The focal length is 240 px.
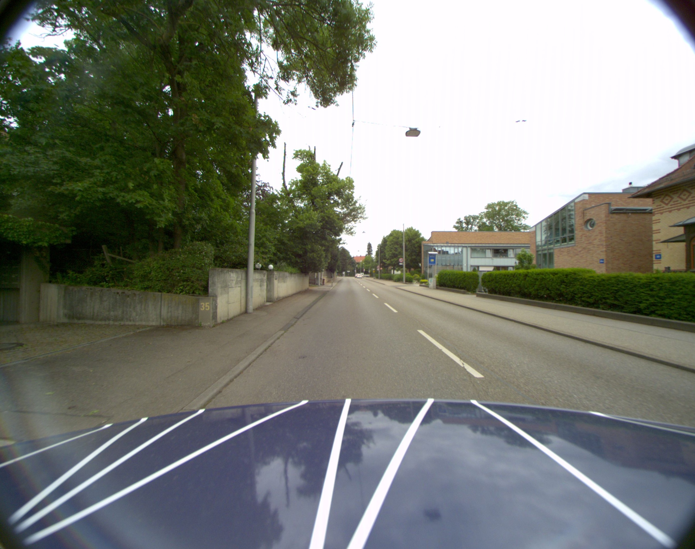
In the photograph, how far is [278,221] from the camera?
59.5ft

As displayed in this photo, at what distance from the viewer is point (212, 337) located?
20.4 feet

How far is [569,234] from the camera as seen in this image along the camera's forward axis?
2118 centimetres

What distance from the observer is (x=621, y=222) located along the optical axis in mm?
18018

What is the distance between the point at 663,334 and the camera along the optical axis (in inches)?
250

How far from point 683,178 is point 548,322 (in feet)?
49.0

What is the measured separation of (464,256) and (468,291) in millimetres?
25363

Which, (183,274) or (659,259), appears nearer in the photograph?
(183,274)

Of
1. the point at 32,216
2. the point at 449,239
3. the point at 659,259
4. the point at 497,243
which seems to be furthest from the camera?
the point at 449,239

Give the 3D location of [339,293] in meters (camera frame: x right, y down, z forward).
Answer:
(-0.82, 1.41, 20.93)

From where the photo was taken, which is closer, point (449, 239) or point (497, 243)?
point (497, 243)

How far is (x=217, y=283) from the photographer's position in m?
6.96

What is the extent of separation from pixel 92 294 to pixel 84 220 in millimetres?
2168

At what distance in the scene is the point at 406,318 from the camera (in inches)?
343

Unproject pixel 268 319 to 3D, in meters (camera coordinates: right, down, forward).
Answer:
(-2.90, 1.53, 8.83)

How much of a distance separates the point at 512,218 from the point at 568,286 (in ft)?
203

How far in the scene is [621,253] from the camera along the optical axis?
18.0 metres

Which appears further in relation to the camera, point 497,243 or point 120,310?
point 497,243

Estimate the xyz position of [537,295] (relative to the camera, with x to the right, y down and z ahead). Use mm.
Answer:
(8814, 872, 11411)

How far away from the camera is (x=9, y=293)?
6.66m

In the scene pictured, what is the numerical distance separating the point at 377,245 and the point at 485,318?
198 feet

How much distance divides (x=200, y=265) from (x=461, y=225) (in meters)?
75.3

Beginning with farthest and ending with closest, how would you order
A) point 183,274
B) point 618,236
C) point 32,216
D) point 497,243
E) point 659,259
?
1. point 497,243
2. point 618,236
3. point 659,259
4. point 32,216
5. point 183,274
